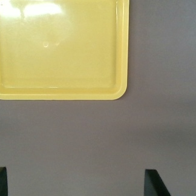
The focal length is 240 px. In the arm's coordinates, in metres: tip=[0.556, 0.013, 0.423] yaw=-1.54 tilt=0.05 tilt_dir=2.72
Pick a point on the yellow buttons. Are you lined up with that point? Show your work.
Yellow buttons: pixel (54, 42)
Going straight down, the gripper lands at: (91, 84)
Error right in the image ≈ -0.088 m
Error up in the image ≈ 0.105 m
Image right, in the arm's axes = (cos(yaw), sin(yaw)) = (cos(-1.54), sin(-1.54)) = (0.031, -1.000)
Image up, in the arm's axes = (-sin(yaw), cos(yaw)) = (1.000, 0.031)
Move = error right * image right + error up * image up = -0.088 * (0.031, -1.000) + 0.105 * (1.000, 0.031) = (0.102, 0.091) m
Goal = tip + move = (0.556, 0.013) + (0.102, 0.091) = (0.658, 0.104) m
Length of the move = sqrt(0.102^2 + 0.091^2) = 0.137 m
Lined up (within 0.02 m)? 0.137 >= 0.02, so no
